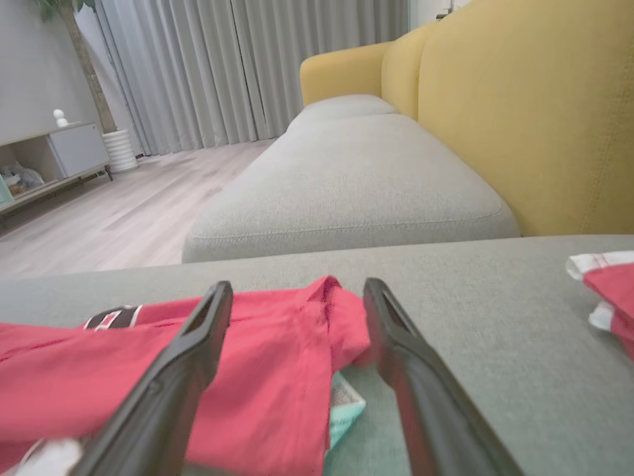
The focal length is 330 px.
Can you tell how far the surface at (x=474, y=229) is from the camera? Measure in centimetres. Looks like 47.9 cm.
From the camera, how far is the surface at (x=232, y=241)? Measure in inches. About 20.5 in from the camera.
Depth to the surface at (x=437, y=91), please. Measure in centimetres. It's roughly 108.6 cm from the lens.
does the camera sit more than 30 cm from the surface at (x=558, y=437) No.
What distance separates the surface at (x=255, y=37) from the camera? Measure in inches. Maybe 125.3 in.
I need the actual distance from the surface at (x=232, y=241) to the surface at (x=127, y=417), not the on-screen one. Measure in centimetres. It comes to 47.5 cm.
